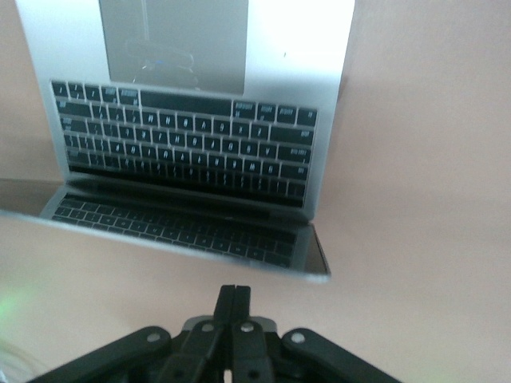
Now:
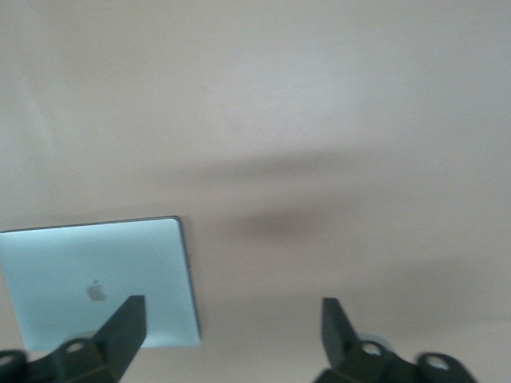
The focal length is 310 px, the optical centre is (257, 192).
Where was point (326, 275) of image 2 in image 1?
out of view
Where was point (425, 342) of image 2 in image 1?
out of view
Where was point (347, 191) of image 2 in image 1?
out of view
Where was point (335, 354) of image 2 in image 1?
on the gripper
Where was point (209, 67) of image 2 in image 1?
out of view
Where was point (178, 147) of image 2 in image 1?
out of view
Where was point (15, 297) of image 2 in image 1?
[44, 96]
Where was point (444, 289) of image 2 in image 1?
out of view
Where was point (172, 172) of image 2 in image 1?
out of view
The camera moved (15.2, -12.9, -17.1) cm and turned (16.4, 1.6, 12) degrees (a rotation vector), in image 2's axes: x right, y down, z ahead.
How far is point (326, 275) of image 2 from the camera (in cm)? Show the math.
Match in image 1: out of view, so can't triangulate
Estimated depth ≈ 45.1 cm
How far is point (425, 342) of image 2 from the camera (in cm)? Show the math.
Match in image 1: out of view, so can't triangulate
Estimated depth ≈ 46.0 cm
